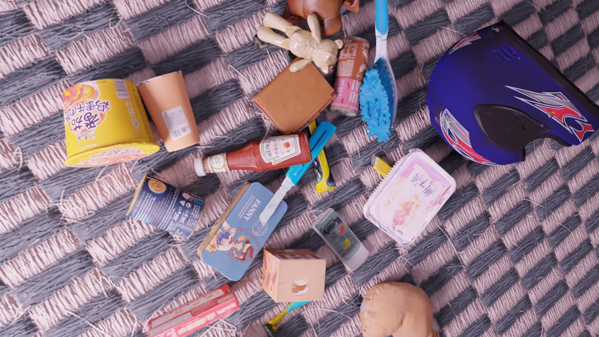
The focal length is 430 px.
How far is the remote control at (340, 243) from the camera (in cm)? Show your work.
Edge pixels: (320, 215), (361, 264)
Physical size parallel to the image plane ≈ 13.0 cm
Apparent size = √((361 − 320)² + (264 − 215)²) = 64 px
Depth = focal length × physical size / apparent size = 430 × 13.0 / 64 = 87.3 cm
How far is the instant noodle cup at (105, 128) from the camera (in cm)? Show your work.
Edge pixels: (65, 146), (160, 146)
Physical size parallel to the image plane ≈ 14.7 cm
Apparent size = 160 − 65 = 95 px
Depth = focal length × physical size / apparent size = 430 × 14.7 / 95 = 66.5 cm
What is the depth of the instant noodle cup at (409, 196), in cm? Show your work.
Edge pixels: (435, 161), (380, 229)
Physical size parallel to the image plane ≈ 17.9 cm
Apparent size = √((435 − 380)² + (229 − 161)²) = 87 px
Depth = focal length × physical size / apparent size = 430 × 17.9 / 87 = 88.5 cm
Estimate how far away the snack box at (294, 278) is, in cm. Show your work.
Edge pixels: (262, 274), (325, 274)
Physical size parallel to the image plane ≈ 11.7 cm
Apparent size = 325 − 262 = 63 px
Depth = focal length × physical size / apparent size = 430 × 11.7 / 63 = 79.9 cm
